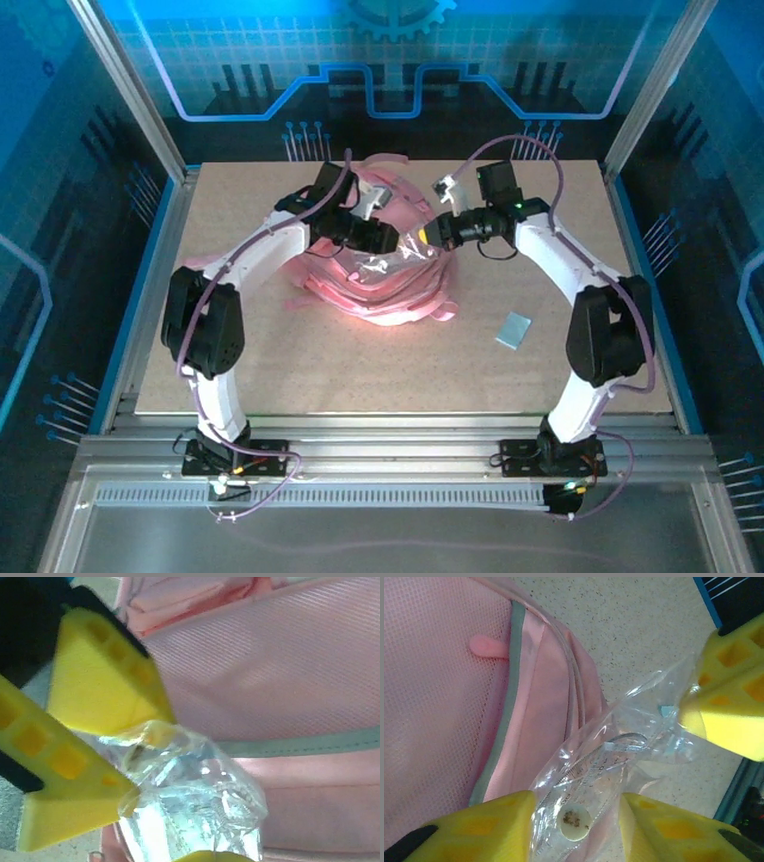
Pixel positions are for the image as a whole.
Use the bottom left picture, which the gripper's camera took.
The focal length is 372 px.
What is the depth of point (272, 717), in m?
0.20
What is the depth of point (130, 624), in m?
0.29
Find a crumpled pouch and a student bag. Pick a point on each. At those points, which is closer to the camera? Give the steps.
Crumpled pouch: at (190, 804), depth ≈ 12.1 cm
Student bag: at (360, 690), depth ≈ 18.1 cm
Depths: 12.1 < 18.1
Answer: crumpled pouch
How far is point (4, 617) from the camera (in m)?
0.13
